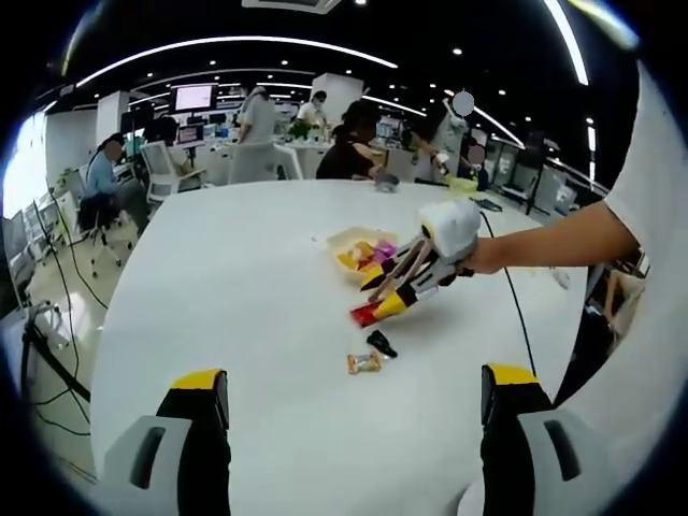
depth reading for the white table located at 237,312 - 32.2 cm
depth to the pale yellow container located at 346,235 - 53.6 cm
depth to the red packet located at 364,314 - 34.8 cm
